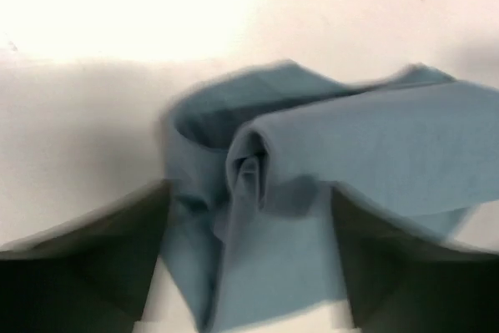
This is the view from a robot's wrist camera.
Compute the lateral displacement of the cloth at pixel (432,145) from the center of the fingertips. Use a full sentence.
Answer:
The off-center distance of the cloth at pixel (432,145) from the gripper centerline is 110 mm right.
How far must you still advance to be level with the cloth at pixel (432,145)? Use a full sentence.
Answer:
The forward offset of the cloth at pixel (432,145) from the gripper's fingertips along the gripper's pointing direction is 48 mm.
